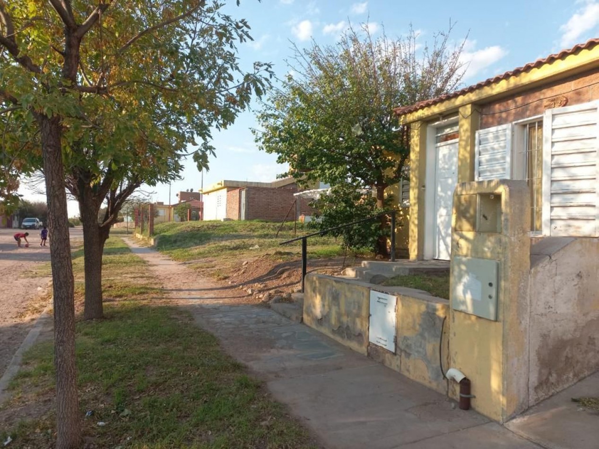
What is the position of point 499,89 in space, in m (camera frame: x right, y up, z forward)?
(2.94, 1.99, 6.92)

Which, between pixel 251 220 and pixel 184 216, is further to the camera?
pixel 184 216

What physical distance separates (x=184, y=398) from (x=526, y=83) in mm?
5967

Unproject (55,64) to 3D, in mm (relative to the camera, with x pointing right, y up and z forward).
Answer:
(-2833, 1855, 5449)

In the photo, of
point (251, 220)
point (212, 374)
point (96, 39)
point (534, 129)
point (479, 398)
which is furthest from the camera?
point (251, 220)

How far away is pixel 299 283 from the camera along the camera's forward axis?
30.5 ft

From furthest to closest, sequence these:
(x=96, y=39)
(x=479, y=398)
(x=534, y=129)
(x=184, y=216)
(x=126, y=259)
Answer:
(x=184, y=216)
(x=126, y=259)
(x=534, y=129)
(x=96, y=39)
(x=479, y=398)

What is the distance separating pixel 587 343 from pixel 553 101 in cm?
358

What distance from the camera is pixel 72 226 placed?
2245 inches

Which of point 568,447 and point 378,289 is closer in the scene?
point 568,447

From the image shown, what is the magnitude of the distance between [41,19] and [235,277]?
7.58m

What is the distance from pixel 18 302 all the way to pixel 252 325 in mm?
6212

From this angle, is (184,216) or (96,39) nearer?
(96,39)

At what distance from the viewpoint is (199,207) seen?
4919 cm

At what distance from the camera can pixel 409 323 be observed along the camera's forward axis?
15.9 ft

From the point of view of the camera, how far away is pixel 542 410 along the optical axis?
149 inches

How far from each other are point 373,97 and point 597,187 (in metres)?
6.42

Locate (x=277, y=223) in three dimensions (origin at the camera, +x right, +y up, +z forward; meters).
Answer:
(-1.25, 0.07, 26.47)

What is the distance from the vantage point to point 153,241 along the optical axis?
86.8 feet

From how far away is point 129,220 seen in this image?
5800cm

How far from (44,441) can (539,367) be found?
4.06 meters

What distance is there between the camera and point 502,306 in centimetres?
367

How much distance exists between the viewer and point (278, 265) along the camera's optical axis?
36.6 feet
